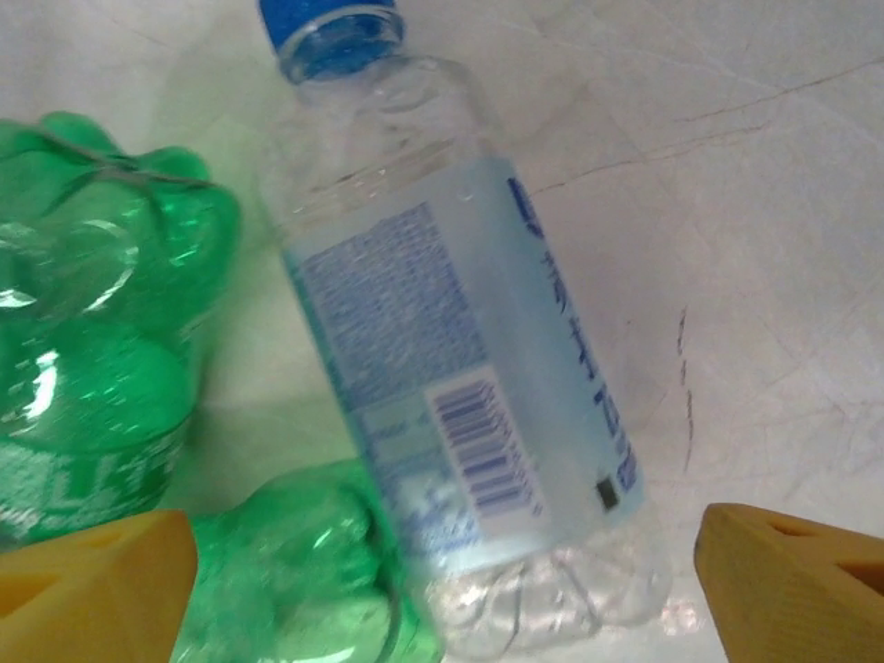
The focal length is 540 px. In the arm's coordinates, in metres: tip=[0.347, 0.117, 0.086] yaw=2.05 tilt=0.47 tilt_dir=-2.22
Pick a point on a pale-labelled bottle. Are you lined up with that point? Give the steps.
Pale-labelled bottle: pixel (456, 415)
Going straight down, the gripper lands at: (458, 509)
Offset right in the picture: about -0.001 m
Offset up in the picture: about 0.018 m
Picture right, in the arm's axes = (cos(yaw), sin(yaw)) = (cos(2.05), sin(2.05)) = (-0.461, 0.887)
Picture up, in the arm's axes = (-sin(yaw), cos(yaw)) = (-0.887, -0.461)
Move = offset right * picture right + offset up * picture up = -0.001 * (-0.461, 0.887) + 0.018 * (-0.887, -0.461) = (-0.016, -0.009) m
Goal = tip + move = (0.347, 0.117) + (-0.016, -0.009) = (0.331, 0.108) m
Length of the move = sqrt((-0.016)^2 + (-0.009)^2) = 0.018 m
Lined up (within 0.02 m)? 0.018 < 0.02, so yes
